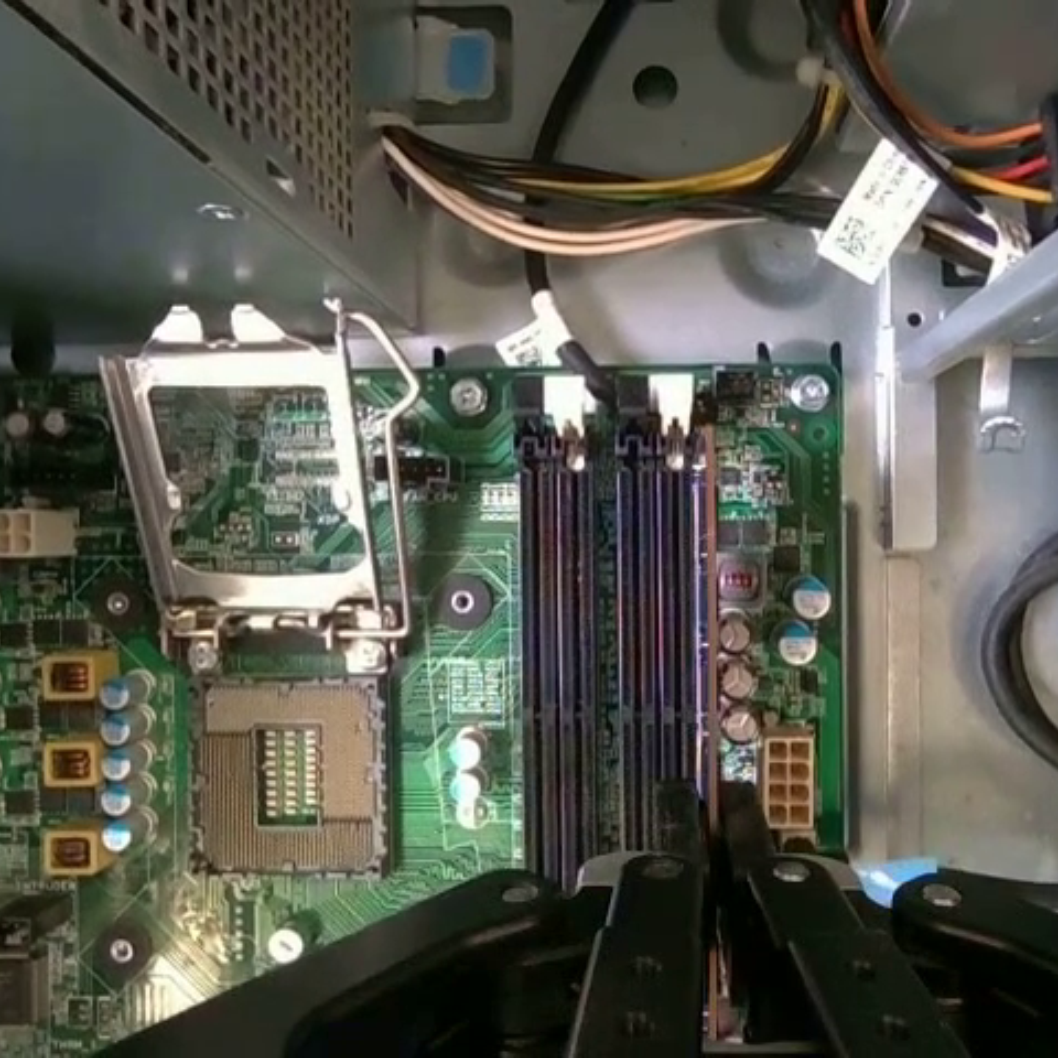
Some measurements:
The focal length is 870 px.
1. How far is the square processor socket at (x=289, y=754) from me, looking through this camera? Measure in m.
0.19 m
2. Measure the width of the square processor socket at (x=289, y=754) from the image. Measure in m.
0.04 m
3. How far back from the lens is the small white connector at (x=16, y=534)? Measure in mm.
176 mm
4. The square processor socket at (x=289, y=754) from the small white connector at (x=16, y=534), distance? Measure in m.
0.07 m
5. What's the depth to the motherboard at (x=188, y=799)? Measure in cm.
19 cm
